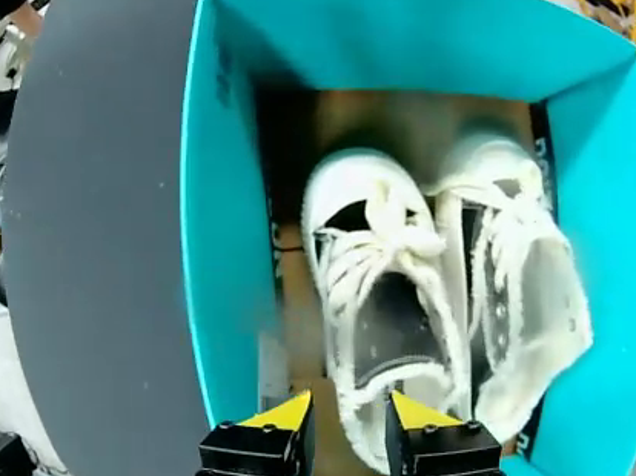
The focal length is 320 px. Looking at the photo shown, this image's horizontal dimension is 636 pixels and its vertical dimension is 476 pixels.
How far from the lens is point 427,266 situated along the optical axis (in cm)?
18.4

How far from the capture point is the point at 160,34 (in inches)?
10.85

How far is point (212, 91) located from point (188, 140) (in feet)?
0.13

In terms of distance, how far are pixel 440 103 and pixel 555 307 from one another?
0.20m

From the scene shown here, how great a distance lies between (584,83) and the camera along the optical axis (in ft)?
0.60

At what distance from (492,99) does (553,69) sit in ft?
0.26

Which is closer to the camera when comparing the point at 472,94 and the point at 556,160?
the point at 556,160

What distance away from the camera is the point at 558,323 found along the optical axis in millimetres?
185

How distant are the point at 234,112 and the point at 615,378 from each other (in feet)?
1.07

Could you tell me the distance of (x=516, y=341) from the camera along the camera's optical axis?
162 millimetres

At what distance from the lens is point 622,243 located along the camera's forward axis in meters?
0.16

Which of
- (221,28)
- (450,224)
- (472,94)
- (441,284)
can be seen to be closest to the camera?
(221,28)

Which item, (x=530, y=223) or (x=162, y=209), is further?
(x=162, y=209)

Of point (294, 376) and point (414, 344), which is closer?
point (414, 344)

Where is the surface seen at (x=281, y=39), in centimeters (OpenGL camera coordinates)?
(-2.6, 12.7, -17.9)

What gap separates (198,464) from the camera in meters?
0.27

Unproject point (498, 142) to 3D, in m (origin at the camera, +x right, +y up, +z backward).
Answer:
(0.135, 0.078, -0.215)

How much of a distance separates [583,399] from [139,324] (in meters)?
0.41

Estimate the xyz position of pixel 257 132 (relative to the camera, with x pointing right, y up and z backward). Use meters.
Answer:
(-0.044, 0.076, -0.223)

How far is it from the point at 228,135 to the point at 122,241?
0.611 feet

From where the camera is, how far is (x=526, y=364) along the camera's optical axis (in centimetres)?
22.3

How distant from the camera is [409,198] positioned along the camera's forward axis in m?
0.21

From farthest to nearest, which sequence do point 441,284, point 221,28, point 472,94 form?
point 472,94
point 441,284
point 221,28
